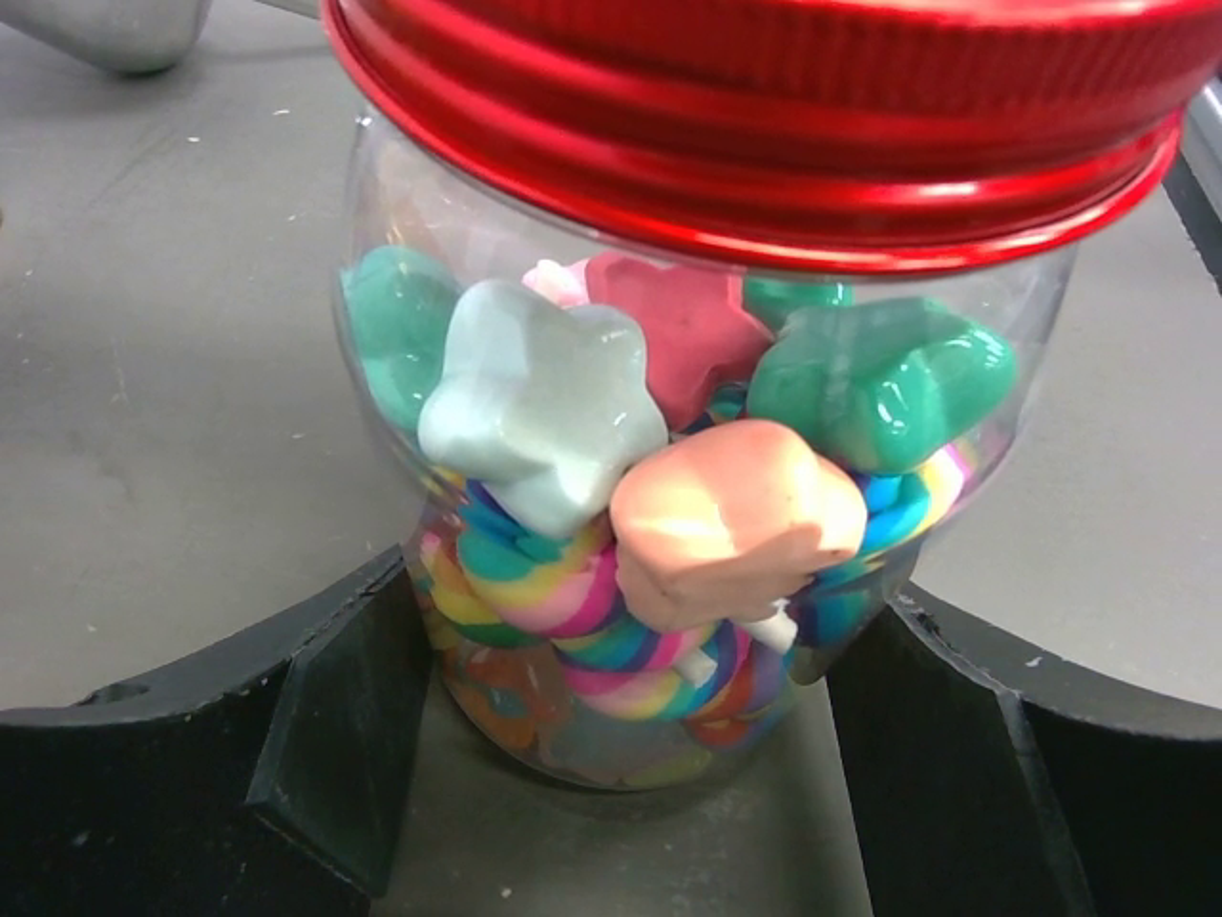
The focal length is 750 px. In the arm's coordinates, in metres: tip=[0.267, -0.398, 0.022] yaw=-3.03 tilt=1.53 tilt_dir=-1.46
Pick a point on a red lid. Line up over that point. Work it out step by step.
Red lid: at (799, 134)
Where the gripper would land: (622, 578)
Error right in the picture ~ 0.005 m
Error up in the picture ~ -0.030 m, ignoring height (the point only appears above the landing spot because of the viewpoint)
Picture right, in the arm's axes = (cos(yaw), sin(yaw)) = (cos(-3.03), sin(-3.03)) = (-0.994, -0.111)
Picture up, in the arm's axes = (-sin(yaw), cos(yaw)) = (0.111, -0.994)
Move = error right * picture right + error up * picture up = 0.005 * (-0.994, -0.111) + (-0.030) * (0.111, -0.994) = (-0.008, 0.029) m
New position = tip + move = (0.267, -0.398) + (-0.008, 0.029) = (0.259, -0.369) m
Length of the move = sqrt((-0.008)**2 + 0.029**2) = 0.030 m
Lined up to begin with (within 0.02 m)? 0.030 >= 0.02, so no
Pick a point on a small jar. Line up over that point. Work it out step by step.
Small jar: at (697, 297)
Where the gripper would land: (622, 578)
Error right in the picture ~ 0.001 m
Error up in the picture ~ -0.026 m, ignoring height (the point only appears above the landing spot because of the viewpoint)
Picture right, in the arm's axes = (cos(yaw), sin(yaw)) = (cos(-3.03), sin(-3.03)) = (-0.994, -0.111)
Picture up, in the arm's axes = (-sin(yaw), cos(yaw)) = (0.111, -0.994)
Move = error right * picture right + error up * picture up = 0.001 * (-0.994, -0.111) + (-0.026) * (0.111, -0.994) = (-0.004, 0.026) m
New position = tip + move = (0.267, -0.398) + (-0.004, 0.026) = (0.263, -0.372) m
Length of the move = sqrt((-0.004)**2 + 0.026**2) = 0.026 m
Lined up to begin with (within 0.02 m)? 0.026 >= 0.02, so no
